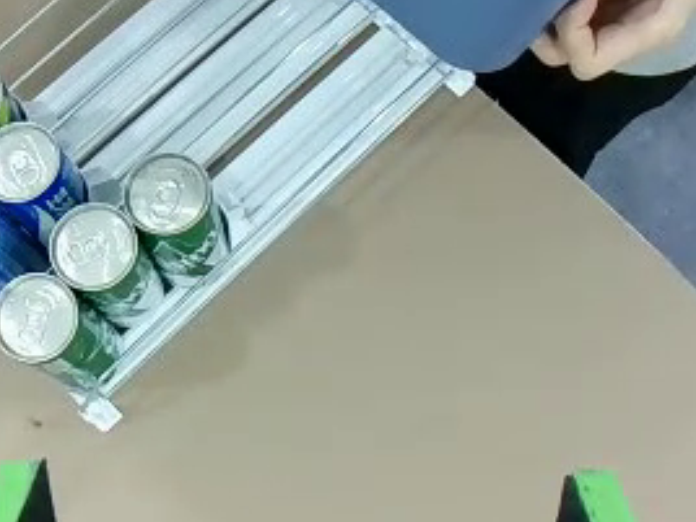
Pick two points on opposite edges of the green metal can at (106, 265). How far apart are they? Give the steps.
Actual size ≈ 4.6 cm
Edges: (80, 292), (137, 235)
Apparent size = √((137 - 80)² + (292 - 235)²) = 81 px
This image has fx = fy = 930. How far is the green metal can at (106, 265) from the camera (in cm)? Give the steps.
Distance = focal length · actual size / apparent size = 930 · 4.6 / 81 = 52.8 cm
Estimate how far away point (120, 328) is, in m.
0.638
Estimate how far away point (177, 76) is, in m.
0.706
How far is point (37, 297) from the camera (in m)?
0.517
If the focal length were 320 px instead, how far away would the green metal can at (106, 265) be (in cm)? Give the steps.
Distance = focal length · actual size / apparent size = 320 · 4.6 / 81 = 18.2 cm
